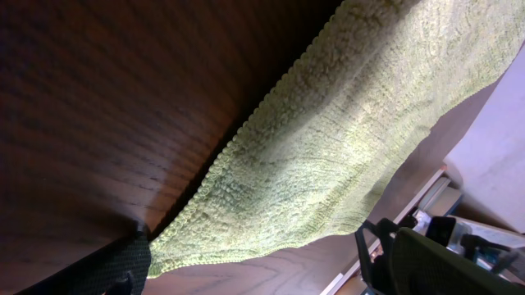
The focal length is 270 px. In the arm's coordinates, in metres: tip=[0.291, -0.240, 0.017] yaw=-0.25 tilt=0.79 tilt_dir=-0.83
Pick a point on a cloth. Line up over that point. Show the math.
Cloth: at (402, 56)
Going straight down, the gripper lands at: (229, 203)
Offset right in the picture ≈ 0.113 m
Offset up in the picture ≈ 0.021 m
Picture right, in the arm's axes = (cos(yaw), sin(yaw)) = (cos(-0.25), sin(-0.25)) = (0.969, -0.247)
Picture up, in the arm's axes = (-sin(yaw), cos(yaw)) = (0.247, 0.969)
Move = offset right × picture right + offset up × picture up = 0.113 × (0.969, -0.247) + 0.021 × (0.247, 0.969) = (0.115, -0.008) m
New position = tip + move = (0.291, -0.240) + (0.115, -0.008) = (0.406, -0.248) m
Length of the move = √(0.115² + (-0.008)²) = 0.115 m
Lined up before moving (within 0.02 m)? 0.115 ≥ 0.02, so no
